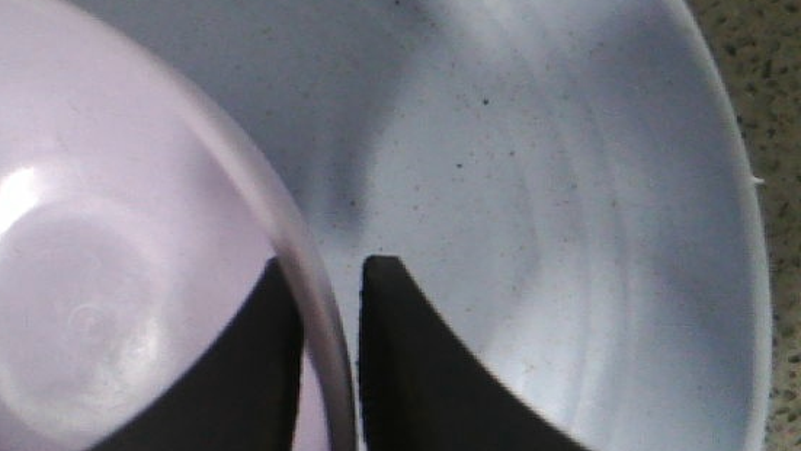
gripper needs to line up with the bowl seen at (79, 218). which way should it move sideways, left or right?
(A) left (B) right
A

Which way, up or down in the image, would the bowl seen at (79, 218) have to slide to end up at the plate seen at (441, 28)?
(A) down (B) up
B

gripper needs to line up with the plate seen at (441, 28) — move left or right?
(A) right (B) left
A

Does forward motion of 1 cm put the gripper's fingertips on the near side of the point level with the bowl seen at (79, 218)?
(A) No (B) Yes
B

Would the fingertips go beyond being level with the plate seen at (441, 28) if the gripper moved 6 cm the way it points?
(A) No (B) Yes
B

